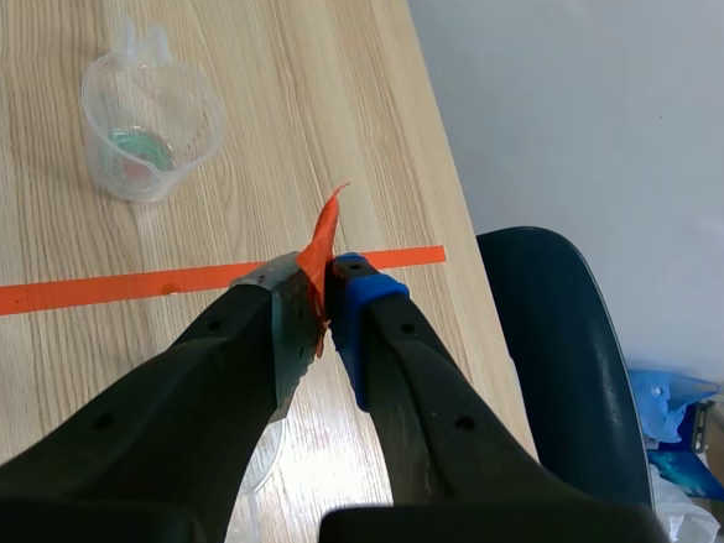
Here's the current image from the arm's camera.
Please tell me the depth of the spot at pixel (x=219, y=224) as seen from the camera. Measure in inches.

16.8 in.

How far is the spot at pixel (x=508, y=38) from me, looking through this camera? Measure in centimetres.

89.2 cm.

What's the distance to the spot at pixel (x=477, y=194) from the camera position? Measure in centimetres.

127.3 cm.

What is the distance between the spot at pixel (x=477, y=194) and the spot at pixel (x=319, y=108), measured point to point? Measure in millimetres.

824 mm.

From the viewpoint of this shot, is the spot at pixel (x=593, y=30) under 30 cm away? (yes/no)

No.

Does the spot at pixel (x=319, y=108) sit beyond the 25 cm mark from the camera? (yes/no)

Yes.

